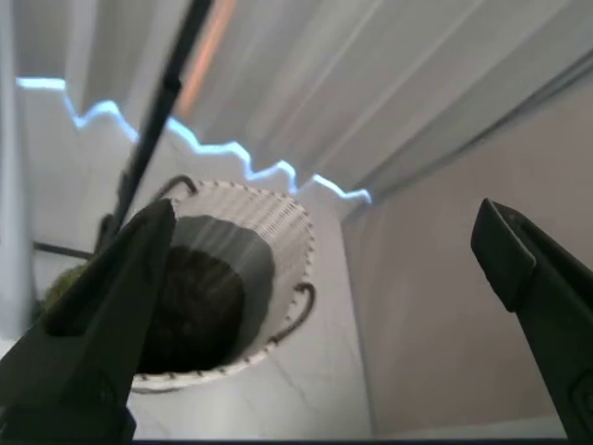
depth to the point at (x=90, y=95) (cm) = 115.4
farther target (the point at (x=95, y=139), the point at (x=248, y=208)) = point at (x=95, y=139)
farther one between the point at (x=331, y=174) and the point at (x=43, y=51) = point at (x=331, y=174)
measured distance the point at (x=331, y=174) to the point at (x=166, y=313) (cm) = 81.1
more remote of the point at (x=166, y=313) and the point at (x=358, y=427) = point at (x=358, y=427)
